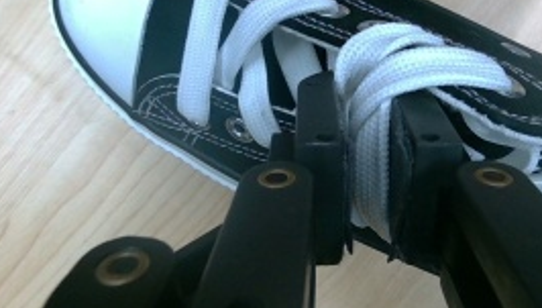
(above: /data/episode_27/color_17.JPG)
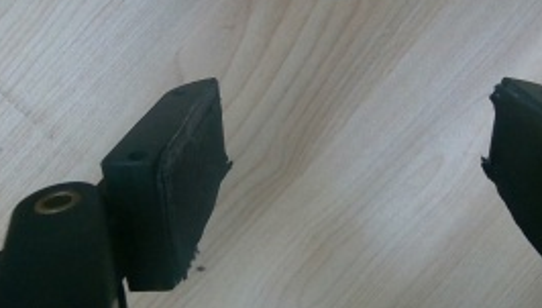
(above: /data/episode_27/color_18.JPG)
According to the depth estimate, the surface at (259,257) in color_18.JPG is 8.9 inches from the camera.
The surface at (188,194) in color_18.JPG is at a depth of 3.4 inches.
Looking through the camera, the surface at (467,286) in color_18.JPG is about 8.7 inches away.
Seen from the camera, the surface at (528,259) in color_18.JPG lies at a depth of 8.5 inches.
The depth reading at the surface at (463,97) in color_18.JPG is 8.4 inches.
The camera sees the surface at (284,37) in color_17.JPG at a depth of 5.6 inches.
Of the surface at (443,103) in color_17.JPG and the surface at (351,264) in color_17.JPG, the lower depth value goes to the surface at (443,103) in color_17.JPG.
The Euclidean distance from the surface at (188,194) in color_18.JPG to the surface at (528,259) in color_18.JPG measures 8.0 inches.
